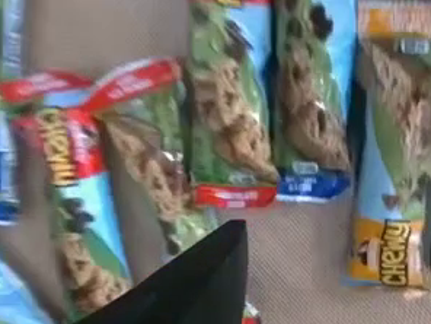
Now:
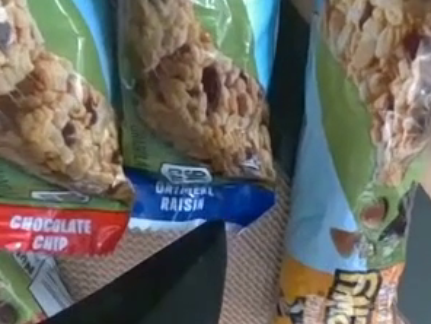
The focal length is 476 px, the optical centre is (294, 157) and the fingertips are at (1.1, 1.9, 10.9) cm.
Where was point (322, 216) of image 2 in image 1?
[376, 189]
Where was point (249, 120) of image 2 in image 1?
[338, 137]
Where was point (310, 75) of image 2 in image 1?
[368, 114]
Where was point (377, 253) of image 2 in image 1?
[408, 209]
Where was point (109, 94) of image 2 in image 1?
[268, 128]
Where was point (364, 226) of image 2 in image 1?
[400, 192]
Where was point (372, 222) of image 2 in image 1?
[403, 189]
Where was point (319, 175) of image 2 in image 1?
[374, 166]
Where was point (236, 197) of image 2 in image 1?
[329, 183]
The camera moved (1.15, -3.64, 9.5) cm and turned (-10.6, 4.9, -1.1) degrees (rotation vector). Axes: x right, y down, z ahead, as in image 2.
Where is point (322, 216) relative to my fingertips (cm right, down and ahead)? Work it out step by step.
Same point in image 1: (376, 189)
Lens distortion: small
Without the rotation = (376, 189) rotated by (10.6, -4.9, 1.1) degrees = (335, 102)
Disparity in y = 102 − 216 = -114 px
Pixels from centre = 102 − 157 = -55 px
Depth = (focal length × move down − pixels from centre × move ahead) / disparity = (476 × (-3.64) − (-55) × 9.5) / (-114) = (-1732.64 − (-522.5)) / (-114) = -1210.14 / (-114) = 10.6 cm
Right of the camera = (x − centre x) × depth / focal length = (322 − 294) × 10.6 / 476 = 0.6 cm
Down from the camera = (y − centre y) × depth / focal length = (216 − 157) × 10.6 / 476 = 1.3 cm
Offset = (right, down, depth) − fingertips = (0.6, 1.3, 10.6) − (1.1, 1.9, 10.9) = (-0.5, -0.6, -0.3) cm
Between the fingers? yes
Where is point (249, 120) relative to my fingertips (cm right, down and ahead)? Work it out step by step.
Same point in image 1: (338, 137)
Lens distortion: small
Without the rotation = (338, 137) rotated by (10.6, -4.9, 1.1) degrees = (299, 48)
Disparity in y = 48 − 120 = -72 px
Pixels from centre = 48 − 157 = -109 px
Depth = (focal length × move down − pixels from centre × move ahead) / disparity = (476 × (-3.64) − (-109) × 9.5) / (-72) = (-1732.64 − (-1035.5)) / (-72) = -697.14 / (-72) = 9.7 cm
Right of the camera = (x − centre x) × depth / focal length = (249 − 294) × 9.7 / 476 = -0.9 cm
Down from the camera = (y − centre y) × depth / focal length = (120 − 157) × 9.7 / 476 = -0.8 cm
Offset = (right, down, depth) − fingertips = (-0.9, -0.8, 9.7) − (1.1, 1.9, 10.9) = (-2.0, -2.7, -1.2) cm
Between the fingers? no
